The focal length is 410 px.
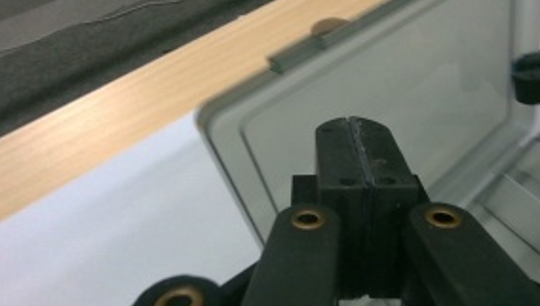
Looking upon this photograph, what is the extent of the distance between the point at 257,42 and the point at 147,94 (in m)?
0.119

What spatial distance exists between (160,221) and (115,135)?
11.0 cm

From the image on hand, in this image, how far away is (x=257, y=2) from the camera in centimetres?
152.8

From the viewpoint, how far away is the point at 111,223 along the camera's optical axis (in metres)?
0.295

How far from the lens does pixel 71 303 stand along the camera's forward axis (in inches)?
10.52

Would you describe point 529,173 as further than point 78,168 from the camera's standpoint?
No

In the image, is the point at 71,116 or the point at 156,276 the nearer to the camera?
the point at 156,276

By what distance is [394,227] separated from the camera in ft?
0.261

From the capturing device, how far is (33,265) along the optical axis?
0.282m

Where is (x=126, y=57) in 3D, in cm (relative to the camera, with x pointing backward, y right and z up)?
(-140.1, -47.0, 31.6)

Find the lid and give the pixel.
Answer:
[426, 76]

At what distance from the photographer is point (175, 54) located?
0.420 m

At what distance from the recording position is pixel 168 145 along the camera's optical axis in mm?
328

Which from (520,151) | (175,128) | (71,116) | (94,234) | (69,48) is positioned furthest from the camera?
(69,48)

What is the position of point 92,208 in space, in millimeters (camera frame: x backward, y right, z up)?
(-303, -121, -37)

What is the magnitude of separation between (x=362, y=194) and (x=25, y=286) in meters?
0.267

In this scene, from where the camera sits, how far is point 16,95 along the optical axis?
133.6 centimetres

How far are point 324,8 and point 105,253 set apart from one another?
1.040 ft
